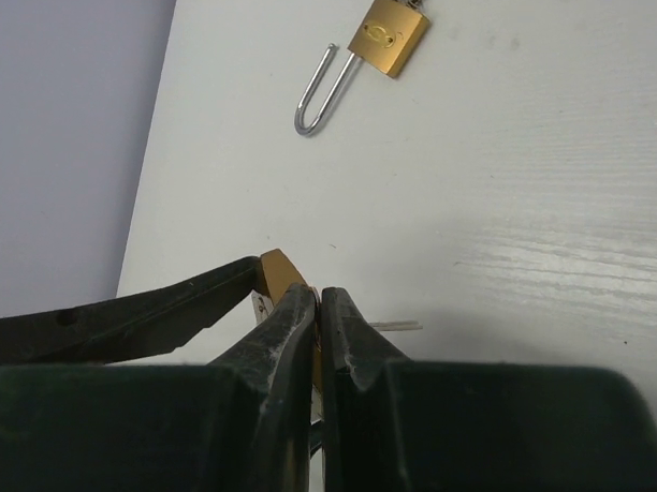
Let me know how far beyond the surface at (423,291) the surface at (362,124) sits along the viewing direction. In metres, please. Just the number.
0.065

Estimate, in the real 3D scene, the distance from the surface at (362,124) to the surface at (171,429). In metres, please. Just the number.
0.318

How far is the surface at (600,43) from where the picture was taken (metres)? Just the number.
0.210

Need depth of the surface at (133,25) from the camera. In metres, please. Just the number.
0.709

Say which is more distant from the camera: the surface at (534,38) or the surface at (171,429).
surface at (534,38)

